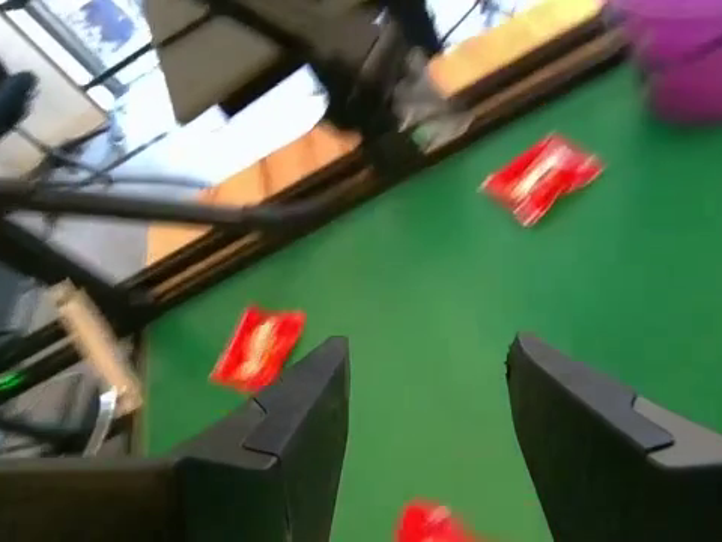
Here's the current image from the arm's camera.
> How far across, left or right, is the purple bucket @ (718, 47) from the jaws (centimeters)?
It's 21.7 cm to the right.
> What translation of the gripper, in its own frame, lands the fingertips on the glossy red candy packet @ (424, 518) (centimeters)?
It's 1.5 cm to the right, 22.5 cm down and 16.1 cm forward.
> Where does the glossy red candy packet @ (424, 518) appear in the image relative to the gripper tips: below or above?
The glossy red candy packet @ (424, 518) appears below the gripper tips in the image.
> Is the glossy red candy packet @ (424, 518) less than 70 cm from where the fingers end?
Yes.
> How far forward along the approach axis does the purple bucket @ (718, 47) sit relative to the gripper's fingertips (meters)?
About 0.271 m, forward only.
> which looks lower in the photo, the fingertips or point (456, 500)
In the photo, point (456, 500) appears lower than the fingertips.
